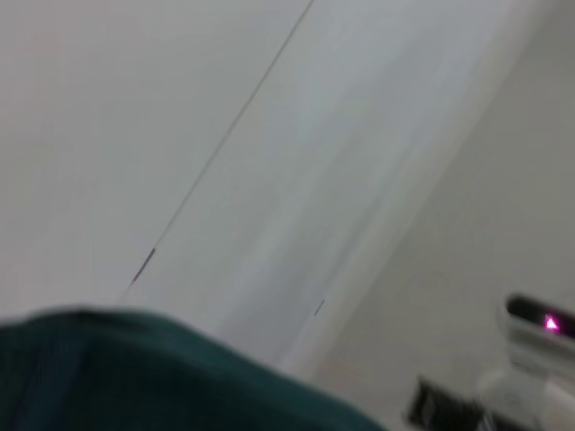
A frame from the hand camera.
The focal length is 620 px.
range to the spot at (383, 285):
163.1 cm.
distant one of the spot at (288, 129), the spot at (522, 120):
The spot at (522, 120).
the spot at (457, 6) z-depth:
104.6 cm.
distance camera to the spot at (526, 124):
158.7 cm.
